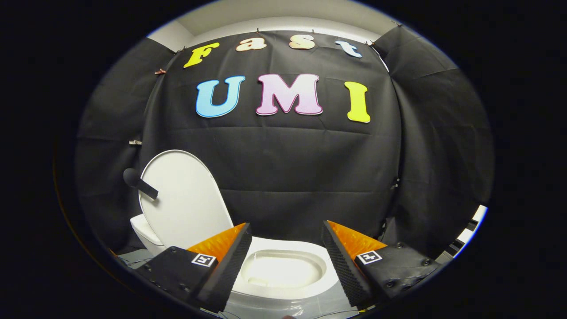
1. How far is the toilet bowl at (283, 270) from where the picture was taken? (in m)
The toilet bowl at (283, 270) lies at roughly 0.399 meters from the camera.
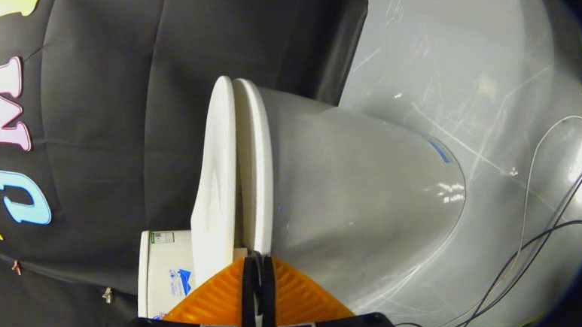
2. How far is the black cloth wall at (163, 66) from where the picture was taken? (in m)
The black cloth wall at (163, 66) lies at roughly 0.548 meters from the camera.
